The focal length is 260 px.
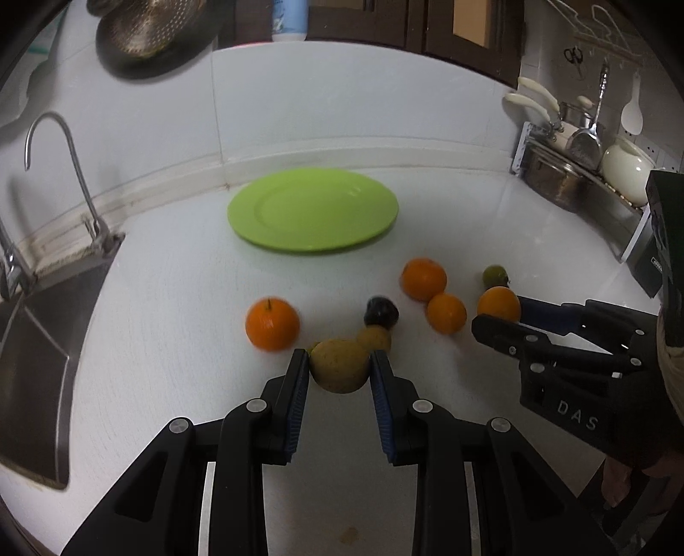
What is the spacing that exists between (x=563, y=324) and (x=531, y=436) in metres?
0.089

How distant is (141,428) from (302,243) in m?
0.225

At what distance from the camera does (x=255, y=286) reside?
0.779 feet

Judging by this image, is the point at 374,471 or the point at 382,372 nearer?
the point at 382,372

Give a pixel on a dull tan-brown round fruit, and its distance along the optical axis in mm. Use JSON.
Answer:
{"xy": [340, 366], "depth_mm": 107}

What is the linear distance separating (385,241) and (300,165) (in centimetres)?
23.8

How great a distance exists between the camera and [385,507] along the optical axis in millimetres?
115

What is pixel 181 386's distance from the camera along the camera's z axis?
0.163m

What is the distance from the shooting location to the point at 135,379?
160 mm

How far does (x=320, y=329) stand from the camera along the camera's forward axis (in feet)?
0.679

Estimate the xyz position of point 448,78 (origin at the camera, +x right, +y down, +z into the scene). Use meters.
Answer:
(0.219, -0.425, 0.366)

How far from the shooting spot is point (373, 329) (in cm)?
18.1

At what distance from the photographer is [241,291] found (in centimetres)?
23.2

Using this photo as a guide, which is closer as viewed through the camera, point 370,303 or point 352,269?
point 370,303

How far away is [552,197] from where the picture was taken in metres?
0.458

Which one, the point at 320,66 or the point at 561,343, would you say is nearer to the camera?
the point at 561,343

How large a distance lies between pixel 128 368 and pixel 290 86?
436mm

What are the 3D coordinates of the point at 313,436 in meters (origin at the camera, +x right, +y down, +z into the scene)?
(-0.016, 0.093, 0.148)
